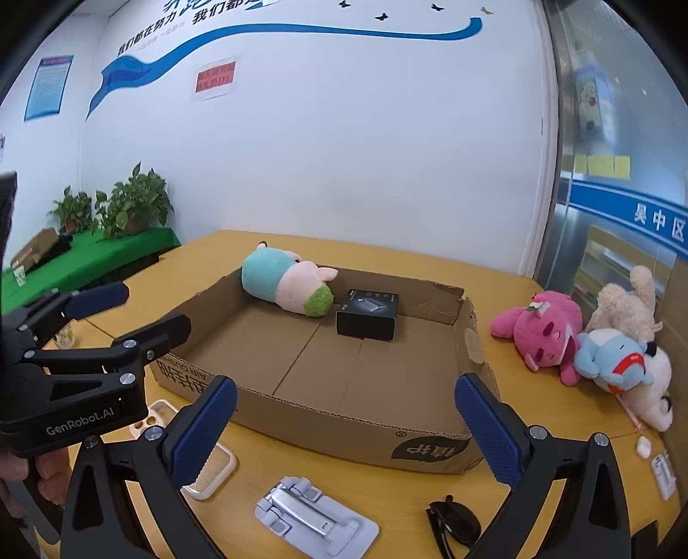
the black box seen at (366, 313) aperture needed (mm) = 97
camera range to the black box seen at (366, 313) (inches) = 17.0
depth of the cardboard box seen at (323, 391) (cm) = 33.5
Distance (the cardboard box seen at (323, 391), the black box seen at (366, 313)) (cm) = 15.2
